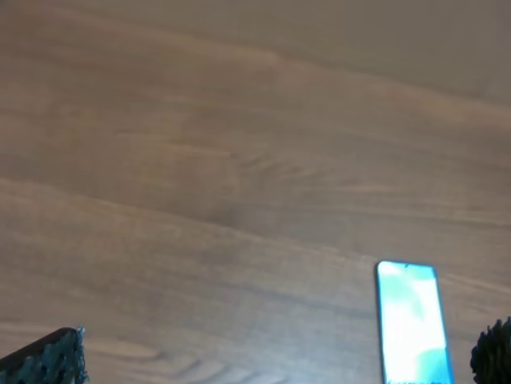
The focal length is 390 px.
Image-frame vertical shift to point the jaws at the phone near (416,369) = down
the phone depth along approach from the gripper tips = 22.9 centimeters
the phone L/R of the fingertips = right
